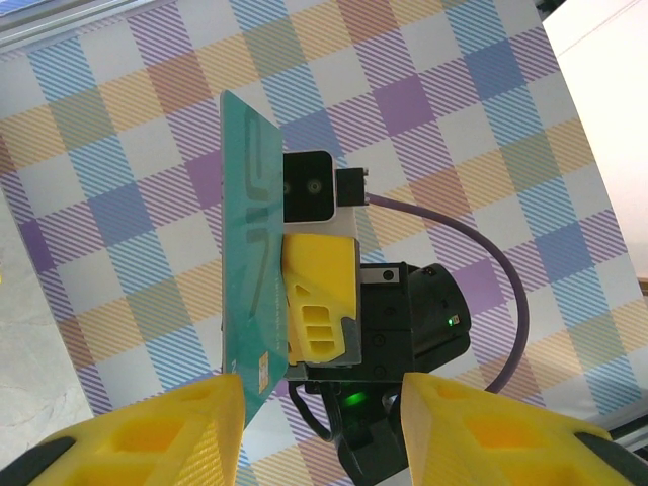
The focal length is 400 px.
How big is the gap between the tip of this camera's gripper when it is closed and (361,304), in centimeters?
12.1

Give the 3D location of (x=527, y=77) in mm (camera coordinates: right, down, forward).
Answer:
(381, -305, 719)

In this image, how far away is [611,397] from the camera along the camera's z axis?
730 millimetres

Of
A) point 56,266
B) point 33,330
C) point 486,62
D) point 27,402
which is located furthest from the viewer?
point 486,62

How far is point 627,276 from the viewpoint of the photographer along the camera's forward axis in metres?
0.729

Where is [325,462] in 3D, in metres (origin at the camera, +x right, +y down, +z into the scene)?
(0.013, 0.384, 0.696)

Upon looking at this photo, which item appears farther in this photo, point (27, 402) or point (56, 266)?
point (56, 266)

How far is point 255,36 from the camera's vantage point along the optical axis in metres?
0.698

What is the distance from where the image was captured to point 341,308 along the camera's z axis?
146 mm

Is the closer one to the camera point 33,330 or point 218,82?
point 33,330

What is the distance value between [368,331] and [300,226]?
72mm

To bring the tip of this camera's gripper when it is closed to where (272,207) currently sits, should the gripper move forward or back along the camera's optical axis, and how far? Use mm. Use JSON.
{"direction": "forward", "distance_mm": 33}

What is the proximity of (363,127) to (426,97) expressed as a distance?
127mm

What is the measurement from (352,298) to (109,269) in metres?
0.646

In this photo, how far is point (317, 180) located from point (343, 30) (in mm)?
590

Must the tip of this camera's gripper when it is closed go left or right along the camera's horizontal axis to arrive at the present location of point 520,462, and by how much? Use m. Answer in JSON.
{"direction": "right", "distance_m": 0.029}

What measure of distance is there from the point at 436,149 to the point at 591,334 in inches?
17.63

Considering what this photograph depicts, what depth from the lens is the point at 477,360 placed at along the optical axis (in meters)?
0.717

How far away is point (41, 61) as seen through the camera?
675 mm

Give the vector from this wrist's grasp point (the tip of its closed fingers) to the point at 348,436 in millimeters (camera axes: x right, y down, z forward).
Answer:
(20, 96, 177)

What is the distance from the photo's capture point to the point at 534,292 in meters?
0.722

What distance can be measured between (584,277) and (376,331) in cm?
69.7

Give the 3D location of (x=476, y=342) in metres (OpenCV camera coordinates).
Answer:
(0.287, 0.178, 0.718)

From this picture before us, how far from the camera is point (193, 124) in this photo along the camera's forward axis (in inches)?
27.20

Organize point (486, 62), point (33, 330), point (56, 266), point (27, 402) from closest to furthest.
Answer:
point (27, 402) → point (33, 330) → point (56, 266) → point (486, 62)

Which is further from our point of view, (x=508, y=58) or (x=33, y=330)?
(x=508, y=58)

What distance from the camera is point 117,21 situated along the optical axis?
68.4 cm
